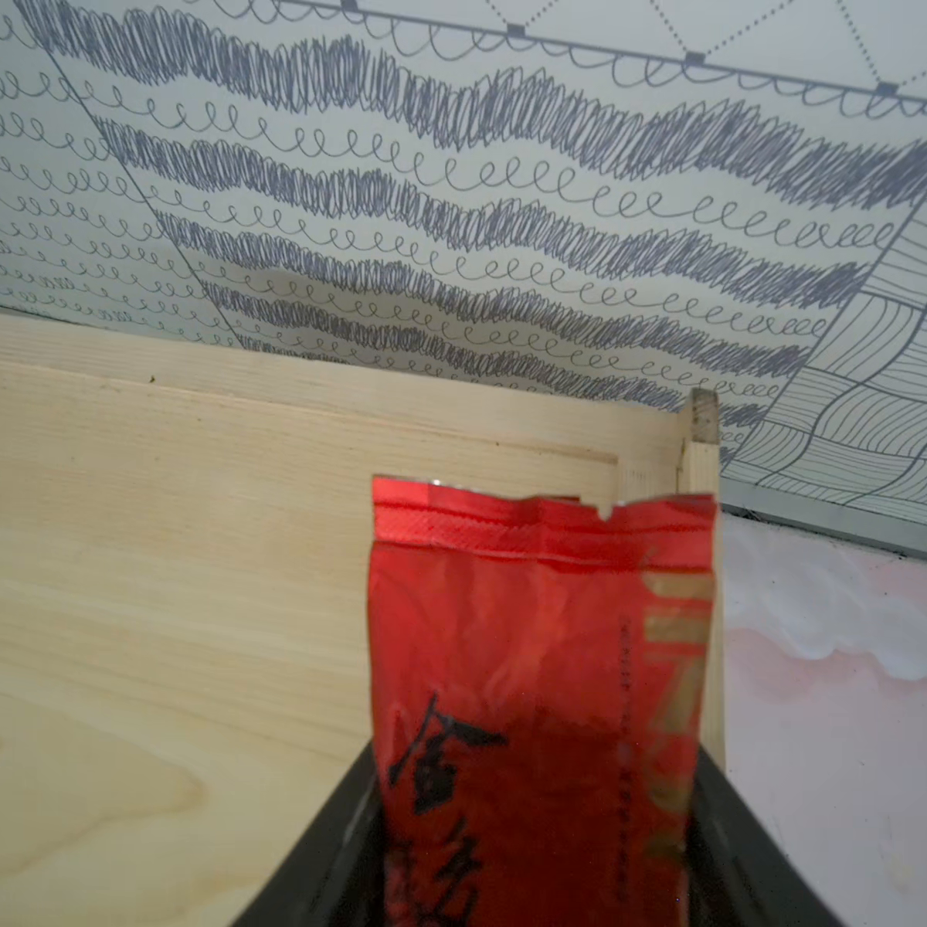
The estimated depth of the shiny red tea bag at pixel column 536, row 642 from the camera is 7 centimeters.
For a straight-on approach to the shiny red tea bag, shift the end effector 0 centimeters right and 4 centimeters up.
